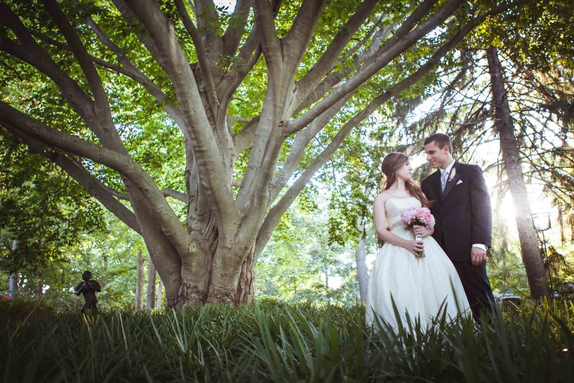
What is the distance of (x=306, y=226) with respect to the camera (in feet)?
99.7

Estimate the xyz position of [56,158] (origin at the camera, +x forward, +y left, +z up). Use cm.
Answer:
(546, 356, 52)

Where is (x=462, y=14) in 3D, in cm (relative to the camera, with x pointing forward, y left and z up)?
(475, -240, 242)

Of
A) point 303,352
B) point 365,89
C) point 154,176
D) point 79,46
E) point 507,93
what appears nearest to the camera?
point 303,352

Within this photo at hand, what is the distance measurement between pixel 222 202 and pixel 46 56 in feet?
9.44

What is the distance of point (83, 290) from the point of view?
8.21 meters

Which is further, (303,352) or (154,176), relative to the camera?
(154,176)

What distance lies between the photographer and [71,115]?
7.41m

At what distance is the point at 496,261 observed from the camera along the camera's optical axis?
9585mm

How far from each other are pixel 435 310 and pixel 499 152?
27.9 ft

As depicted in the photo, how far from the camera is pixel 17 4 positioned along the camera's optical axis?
16.7 ft

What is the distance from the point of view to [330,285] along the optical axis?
116 feet

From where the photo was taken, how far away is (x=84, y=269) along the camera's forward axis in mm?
27916

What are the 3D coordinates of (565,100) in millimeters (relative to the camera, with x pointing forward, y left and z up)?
(8199, -6572, 2149)

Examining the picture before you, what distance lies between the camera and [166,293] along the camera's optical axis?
5588 millimetres

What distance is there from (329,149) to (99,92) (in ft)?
12.1

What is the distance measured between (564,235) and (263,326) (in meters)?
10.2

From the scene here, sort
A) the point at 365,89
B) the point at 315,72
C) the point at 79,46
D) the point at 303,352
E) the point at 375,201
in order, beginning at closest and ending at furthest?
the point at 303,352
the point at 375,201
the point at 79,46
the point at 315,72
the point at 365,89

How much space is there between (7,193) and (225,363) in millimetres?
12433

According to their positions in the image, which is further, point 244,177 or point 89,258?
point 89,258

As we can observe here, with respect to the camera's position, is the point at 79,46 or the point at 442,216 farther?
the point at 79,46

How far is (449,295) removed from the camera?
115 inches

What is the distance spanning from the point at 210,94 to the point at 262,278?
94.9ft
